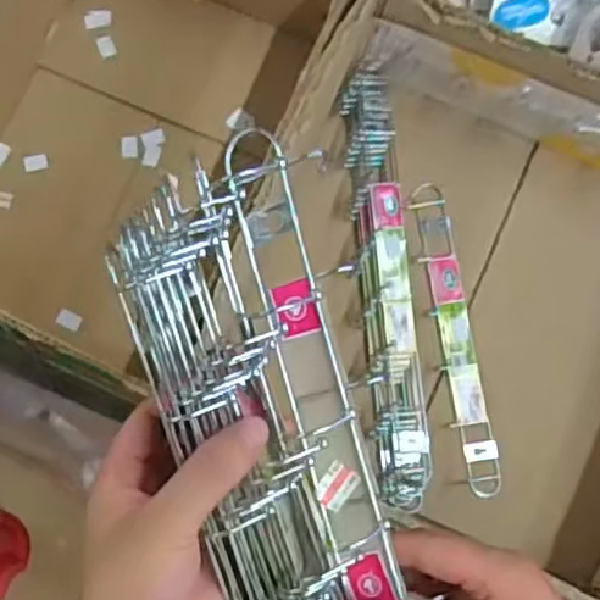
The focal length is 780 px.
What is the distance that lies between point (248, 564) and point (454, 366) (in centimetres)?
47.1

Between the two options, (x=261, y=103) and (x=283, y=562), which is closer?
(x=283, y=562)

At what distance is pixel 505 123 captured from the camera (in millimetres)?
883

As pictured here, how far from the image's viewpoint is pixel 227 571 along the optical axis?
355 millimetres

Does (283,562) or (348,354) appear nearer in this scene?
(283,562)

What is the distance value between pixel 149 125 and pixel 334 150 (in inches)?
7.76

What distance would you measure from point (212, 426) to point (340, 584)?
11.0 centimetres

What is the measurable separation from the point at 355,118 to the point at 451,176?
0.382ft

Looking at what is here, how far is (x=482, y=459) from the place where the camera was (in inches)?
30.19

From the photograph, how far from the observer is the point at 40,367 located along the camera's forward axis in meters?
0.775

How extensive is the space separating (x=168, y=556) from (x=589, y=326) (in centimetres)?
60.3

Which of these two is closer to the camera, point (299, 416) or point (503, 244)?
point (299, 416)

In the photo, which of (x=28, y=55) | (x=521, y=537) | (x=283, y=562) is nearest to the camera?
(x=283, y=562)

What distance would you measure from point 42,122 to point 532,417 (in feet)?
1.921

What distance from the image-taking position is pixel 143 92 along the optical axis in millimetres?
853

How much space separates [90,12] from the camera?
85.8 cm

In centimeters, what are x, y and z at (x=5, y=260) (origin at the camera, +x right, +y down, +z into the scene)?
(-30.7, -4.0, 79.8)

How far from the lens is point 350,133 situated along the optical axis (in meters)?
0.855

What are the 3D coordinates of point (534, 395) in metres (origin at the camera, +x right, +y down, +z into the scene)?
(0.230, 0.098, 0.789)

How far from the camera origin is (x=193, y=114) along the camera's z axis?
0.849m

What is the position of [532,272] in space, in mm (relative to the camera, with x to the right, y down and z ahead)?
(232, -23, 824)

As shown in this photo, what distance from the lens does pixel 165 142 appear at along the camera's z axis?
2.766ft

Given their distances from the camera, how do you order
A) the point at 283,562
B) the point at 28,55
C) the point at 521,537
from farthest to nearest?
the point at 28,55
the point at 521,537
the point at 283,562
